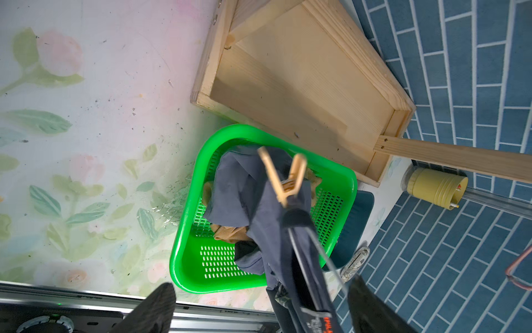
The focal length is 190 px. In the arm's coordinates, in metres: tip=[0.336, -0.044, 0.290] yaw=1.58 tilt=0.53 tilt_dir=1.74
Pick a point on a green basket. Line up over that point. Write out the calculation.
Green basket: at (204, 269)
Where the gripper would land: (177, 153)
Error right in the picture ≈ 0.004 m
Error up in the picture ≈ -0.185 m
Picture right, in the arm's axes = (cos(yaw), sin(yaw)) = (cos(1.58), sin(1.58)) = (-0.009, 1.000)
Picture up, in the arm's axes = (-sin(yaw), cos(yaw)) = (-1.000, -0.009)
Move = error right × picture right + error up × picture up = 0.004 × (-0.009, 1.000) + (-0.185) × (-1.000, -0.009) = (0.185, 0.006) m
New position = tip + move = (0.336, -0.044) + (0.185, 0.006) = (0.521, -0.038) m
Distance to move = √(0.185² + 0.006²) = 0.185 m
Lined up to begin with (within 0.02 m)? 0.185 ≥ 0.02, so no
